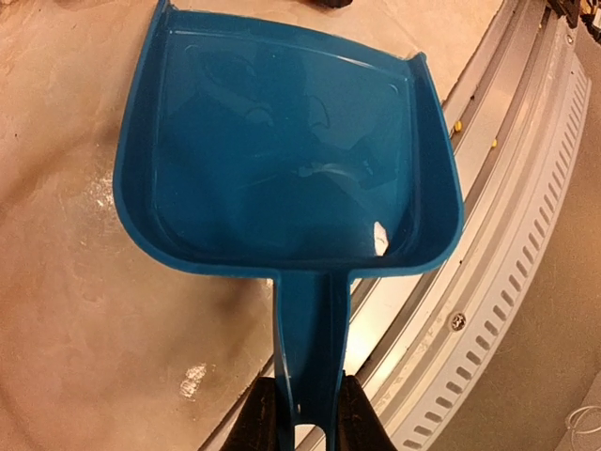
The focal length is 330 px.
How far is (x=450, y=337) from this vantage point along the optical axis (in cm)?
16.5

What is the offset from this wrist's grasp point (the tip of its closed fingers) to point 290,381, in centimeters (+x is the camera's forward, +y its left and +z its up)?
(-1.3, 0.4, 1.0)

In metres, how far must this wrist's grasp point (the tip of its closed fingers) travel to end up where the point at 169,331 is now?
0.06

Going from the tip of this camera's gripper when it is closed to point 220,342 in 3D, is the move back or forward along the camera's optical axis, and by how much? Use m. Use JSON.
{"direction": "forward", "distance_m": 0.037}

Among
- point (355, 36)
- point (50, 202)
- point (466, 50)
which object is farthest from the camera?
point (466, 50)

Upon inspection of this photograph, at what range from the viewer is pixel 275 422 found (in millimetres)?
66

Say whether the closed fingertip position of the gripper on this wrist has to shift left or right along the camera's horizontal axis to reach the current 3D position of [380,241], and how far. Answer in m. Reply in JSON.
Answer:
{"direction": "right", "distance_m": 0.029}

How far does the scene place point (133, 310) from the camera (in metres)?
0.12

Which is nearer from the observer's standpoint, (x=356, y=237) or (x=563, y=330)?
(x=356, y=237)

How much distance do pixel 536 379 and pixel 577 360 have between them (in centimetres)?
8.2

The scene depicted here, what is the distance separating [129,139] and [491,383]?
0.794 feet

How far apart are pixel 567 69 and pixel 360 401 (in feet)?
1.01

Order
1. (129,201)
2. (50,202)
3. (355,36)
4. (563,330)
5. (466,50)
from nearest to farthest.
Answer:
(129,201) → (50,202) → (355,36) → (466,50) → (563,330)

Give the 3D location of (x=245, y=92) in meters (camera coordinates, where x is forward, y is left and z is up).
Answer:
(0.122, 0.022, 0.052)

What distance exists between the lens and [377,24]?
0.14 m

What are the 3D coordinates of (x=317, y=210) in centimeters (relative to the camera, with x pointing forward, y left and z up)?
(12.1, -0.6, 0.6)

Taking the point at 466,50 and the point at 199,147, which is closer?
the point at 199,147

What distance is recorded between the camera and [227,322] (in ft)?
0.43

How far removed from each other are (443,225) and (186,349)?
113 millimetres

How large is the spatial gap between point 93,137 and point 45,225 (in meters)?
0.04

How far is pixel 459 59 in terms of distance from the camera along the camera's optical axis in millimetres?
162

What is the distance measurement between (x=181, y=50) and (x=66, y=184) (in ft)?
0.23

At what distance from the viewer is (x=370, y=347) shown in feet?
0.50

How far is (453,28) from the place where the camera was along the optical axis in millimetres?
161

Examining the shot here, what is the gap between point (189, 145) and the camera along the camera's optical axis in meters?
0.12

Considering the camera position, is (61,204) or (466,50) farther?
(466,50)

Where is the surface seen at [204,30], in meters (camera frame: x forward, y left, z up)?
(0.117, 0.040, 0.081)
